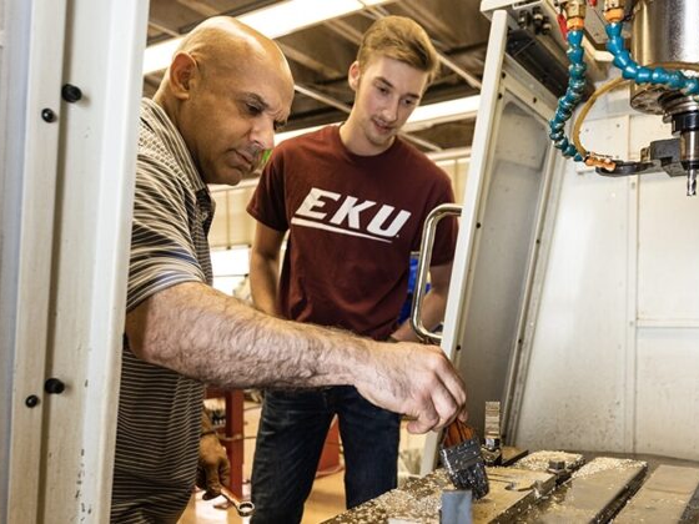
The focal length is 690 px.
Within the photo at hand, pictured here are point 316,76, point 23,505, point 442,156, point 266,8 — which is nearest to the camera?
point 23,505

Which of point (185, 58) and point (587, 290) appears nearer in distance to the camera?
point (185, 58)

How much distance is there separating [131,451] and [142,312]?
47cm

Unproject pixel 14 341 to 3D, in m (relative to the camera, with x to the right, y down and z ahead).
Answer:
(-0.31, 0.07, 0.64)

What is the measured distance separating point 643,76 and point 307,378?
619mm

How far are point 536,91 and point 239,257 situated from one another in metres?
6.34

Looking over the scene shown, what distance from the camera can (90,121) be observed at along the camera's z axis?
2.19ft

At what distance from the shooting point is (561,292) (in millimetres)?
2045

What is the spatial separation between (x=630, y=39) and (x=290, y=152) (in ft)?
3.38

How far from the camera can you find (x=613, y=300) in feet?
6.46

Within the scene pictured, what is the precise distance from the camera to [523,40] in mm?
1640

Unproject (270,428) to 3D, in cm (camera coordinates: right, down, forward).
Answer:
(-21, 44, 182)

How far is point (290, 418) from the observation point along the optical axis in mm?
1788

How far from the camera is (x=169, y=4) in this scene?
341 centimetres

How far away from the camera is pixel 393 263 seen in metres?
1.90

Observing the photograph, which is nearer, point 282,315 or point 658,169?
point 658,169

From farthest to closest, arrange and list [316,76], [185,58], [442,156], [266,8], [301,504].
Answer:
[442,156] → [316,76] → [266,8] → [301,504] → [185,58]

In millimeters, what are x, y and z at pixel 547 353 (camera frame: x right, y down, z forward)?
(594, 275, 2041)

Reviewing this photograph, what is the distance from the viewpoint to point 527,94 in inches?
68.4

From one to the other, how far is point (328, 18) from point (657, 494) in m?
2.59

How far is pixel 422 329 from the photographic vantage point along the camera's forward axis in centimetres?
172

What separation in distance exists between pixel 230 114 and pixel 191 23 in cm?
254
